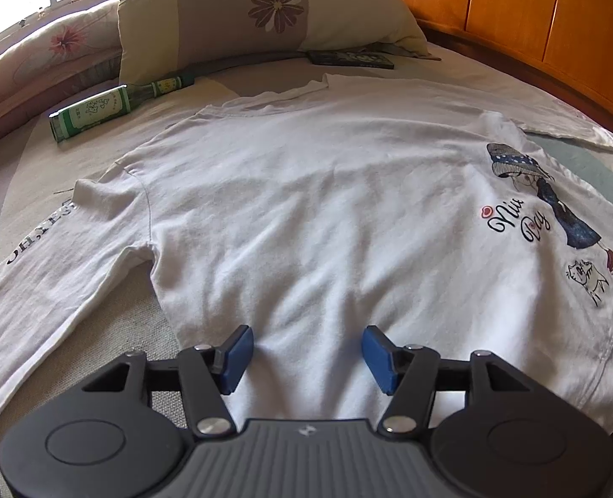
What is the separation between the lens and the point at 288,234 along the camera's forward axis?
0.677 ft

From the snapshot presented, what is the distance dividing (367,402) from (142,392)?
10.4cm

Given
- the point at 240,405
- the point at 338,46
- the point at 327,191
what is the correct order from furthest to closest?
the point at 338,46 > the point at 327,191 > the point at 240,405

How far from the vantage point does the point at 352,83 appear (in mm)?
411

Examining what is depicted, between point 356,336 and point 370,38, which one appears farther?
point 370,38

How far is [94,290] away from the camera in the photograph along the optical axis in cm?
16.9

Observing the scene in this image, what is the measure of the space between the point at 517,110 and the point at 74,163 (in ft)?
2.152

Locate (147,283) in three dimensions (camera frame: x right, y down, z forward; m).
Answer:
(-0.099, 0.021, 0.177)

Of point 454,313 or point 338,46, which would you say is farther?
point 338,46

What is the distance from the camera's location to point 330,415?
132 millimetres

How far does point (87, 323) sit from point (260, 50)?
53.7 cm

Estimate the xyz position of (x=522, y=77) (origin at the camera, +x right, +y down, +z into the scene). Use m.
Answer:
(0.583, -0.472, 0.609)

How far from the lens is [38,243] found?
0.202 m

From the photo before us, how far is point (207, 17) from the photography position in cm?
40.5

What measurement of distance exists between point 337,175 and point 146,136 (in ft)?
0.780

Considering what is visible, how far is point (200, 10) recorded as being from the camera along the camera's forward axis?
0.395 metres

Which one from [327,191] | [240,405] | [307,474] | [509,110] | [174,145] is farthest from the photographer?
[509,110]

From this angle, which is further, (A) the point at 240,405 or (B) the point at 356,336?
(B) the point at 356,336

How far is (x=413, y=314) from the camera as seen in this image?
164 mm

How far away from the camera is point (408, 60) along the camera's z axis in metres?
0.569

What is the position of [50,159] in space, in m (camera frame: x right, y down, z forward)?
(-0.347, -0.124, 0.309)

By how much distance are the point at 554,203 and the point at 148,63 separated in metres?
0.595

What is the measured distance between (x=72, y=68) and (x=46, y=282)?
2.003ft
